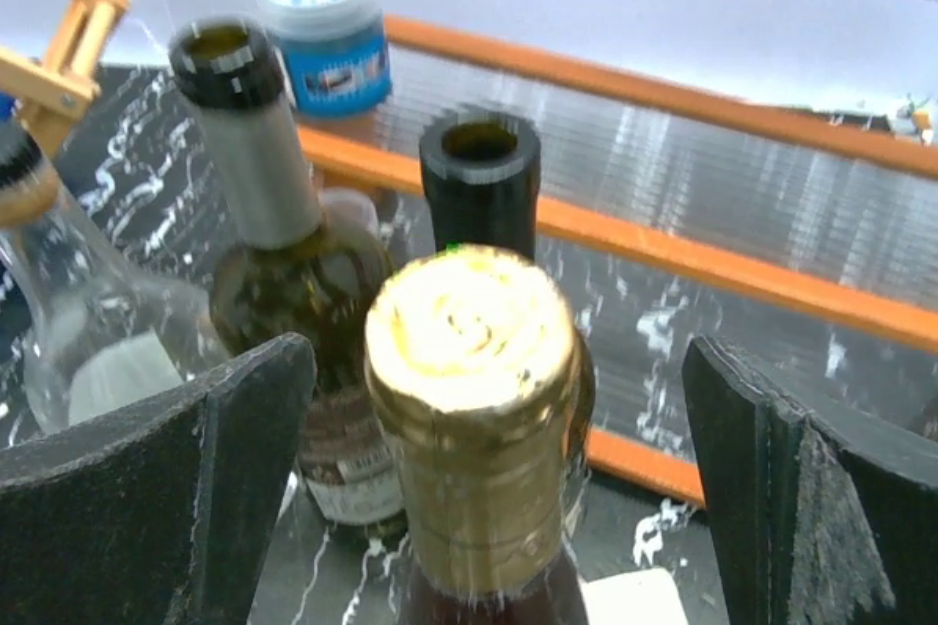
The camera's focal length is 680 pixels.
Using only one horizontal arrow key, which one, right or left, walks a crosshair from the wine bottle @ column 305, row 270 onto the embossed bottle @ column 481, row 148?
right
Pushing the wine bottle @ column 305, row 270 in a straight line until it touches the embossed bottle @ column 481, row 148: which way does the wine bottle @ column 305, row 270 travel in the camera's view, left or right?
right
